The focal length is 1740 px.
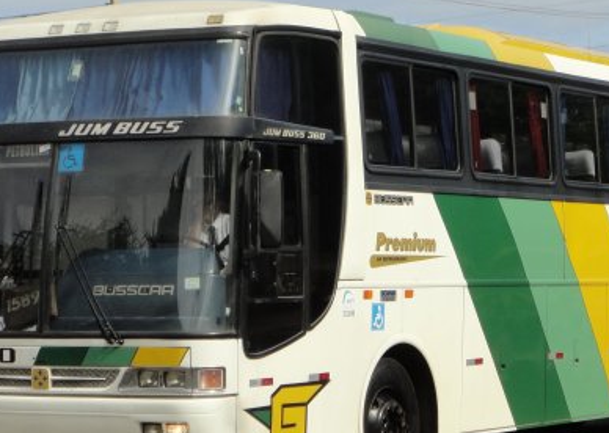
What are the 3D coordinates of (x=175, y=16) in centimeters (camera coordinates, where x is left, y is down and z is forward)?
(86, -133, 1157)

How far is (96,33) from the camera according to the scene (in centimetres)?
1171

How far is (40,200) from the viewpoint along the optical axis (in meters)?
11.4

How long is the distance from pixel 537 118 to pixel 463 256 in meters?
1.83

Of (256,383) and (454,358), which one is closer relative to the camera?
(256,383)

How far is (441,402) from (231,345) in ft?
9.07

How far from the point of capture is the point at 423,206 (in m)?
12.9

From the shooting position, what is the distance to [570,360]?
49.0ft

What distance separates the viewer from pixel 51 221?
37.1 ft

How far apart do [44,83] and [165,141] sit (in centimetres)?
113

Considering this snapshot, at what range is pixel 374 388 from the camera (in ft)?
40.4

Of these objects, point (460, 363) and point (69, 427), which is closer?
point (69, 427)

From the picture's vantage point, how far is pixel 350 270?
12039 millimetres

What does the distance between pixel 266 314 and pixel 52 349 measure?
1.38m

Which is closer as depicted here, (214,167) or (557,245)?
(214,167)

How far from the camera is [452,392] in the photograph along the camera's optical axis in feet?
43.6

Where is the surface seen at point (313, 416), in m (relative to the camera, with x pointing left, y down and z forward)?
(-0.06, 1.34, 11.60)

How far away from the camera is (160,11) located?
11763 millimetres

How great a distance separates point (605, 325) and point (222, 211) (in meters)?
5.67

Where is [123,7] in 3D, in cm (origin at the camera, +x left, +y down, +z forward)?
(126, -146, 1217)

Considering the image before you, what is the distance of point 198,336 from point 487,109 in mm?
4206
